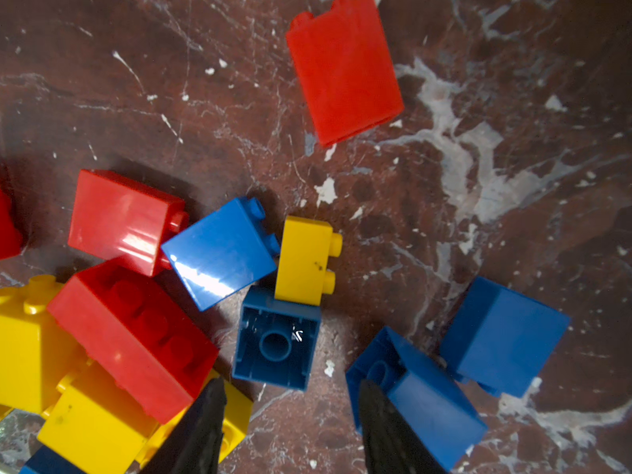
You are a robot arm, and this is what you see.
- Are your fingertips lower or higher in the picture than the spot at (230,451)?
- higher
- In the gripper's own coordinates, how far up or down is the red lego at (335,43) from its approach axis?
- up 10.2 cm
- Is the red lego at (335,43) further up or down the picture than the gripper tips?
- up
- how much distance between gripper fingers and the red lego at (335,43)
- 11.5 cm
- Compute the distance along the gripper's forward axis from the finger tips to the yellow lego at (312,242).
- 3.3 cm
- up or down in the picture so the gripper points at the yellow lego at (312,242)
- up
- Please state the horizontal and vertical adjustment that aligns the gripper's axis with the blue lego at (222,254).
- left 2.5 cm, then up 3.3 cm
